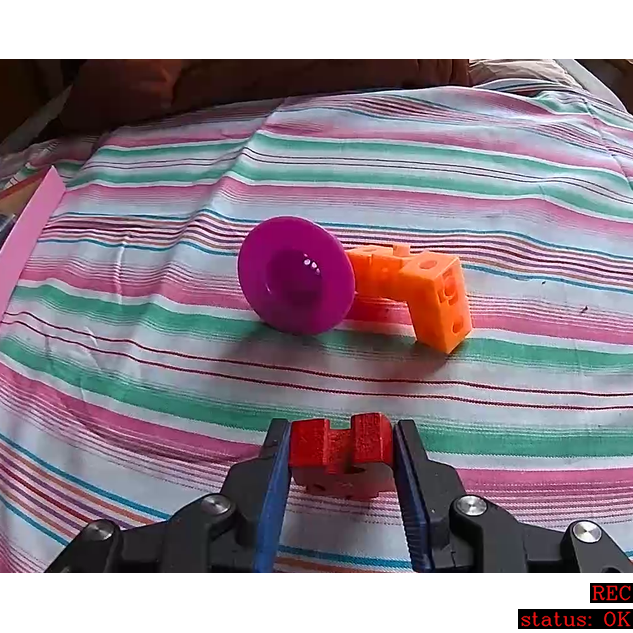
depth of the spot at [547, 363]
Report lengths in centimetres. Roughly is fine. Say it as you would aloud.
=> sixteen centimetres
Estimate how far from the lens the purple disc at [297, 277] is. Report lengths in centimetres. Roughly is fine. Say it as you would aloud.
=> seventeen centimetres
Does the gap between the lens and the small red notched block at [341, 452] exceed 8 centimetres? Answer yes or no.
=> yes
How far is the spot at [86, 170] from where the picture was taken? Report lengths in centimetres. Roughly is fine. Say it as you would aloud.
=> thirty-two centimetres
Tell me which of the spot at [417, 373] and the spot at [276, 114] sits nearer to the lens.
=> the spot at [417, 373]
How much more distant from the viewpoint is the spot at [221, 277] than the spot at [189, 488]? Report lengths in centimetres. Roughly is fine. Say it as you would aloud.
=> seven centimetres
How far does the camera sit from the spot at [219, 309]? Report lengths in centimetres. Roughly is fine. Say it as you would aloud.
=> twenty centimetres
